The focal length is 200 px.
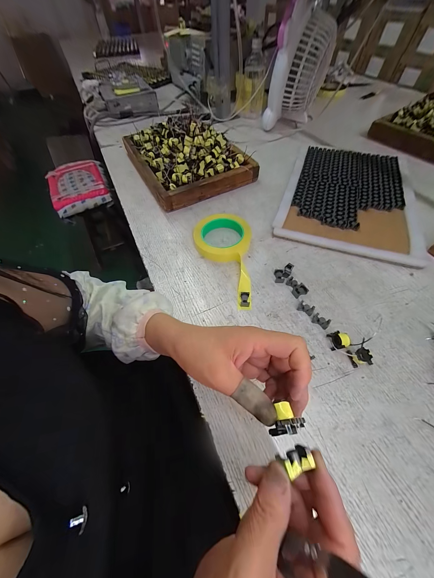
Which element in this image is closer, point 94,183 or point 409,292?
point 409,292

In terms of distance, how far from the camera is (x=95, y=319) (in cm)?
26.7

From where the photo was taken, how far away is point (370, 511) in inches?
7.75

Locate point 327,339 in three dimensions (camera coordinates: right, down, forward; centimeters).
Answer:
(15.8, 7.3, 28.8)

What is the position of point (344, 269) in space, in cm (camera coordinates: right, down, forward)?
(22.4, -3.4, 35.1)

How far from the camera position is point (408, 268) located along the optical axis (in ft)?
1.136

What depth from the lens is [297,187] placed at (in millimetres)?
458

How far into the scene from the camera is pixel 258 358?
192 millimetres

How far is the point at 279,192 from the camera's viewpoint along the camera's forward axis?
0.465m

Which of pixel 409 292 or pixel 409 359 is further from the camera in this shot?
pixel 409 292

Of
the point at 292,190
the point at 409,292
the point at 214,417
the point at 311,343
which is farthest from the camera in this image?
the point at 292,190

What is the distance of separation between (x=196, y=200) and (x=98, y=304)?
1.029 feet

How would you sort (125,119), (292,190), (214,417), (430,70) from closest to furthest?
(214,417), (292,190), (125,119), (430,70)

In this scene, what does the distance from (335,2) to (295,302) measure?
3.772 feet

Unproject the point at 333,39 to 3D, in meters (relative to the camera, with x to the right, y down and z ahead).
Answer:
(0.289, -0.622, 0.501)

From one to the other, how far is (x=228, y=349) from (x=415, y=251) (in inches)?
15.73

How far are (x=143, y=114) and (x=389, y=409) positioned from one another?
1070 mm

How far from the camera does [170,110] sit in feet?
2.563

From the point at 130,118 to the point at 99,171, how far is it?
1.583 ft

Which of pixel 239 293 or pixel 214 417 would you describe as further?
pixel 239 293

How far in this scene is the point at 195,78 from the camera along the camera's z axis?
27.19 inches

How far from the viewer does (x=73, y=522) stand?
0.135 m

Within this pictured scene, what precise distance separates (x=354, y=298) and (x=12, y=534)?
430 millimetres
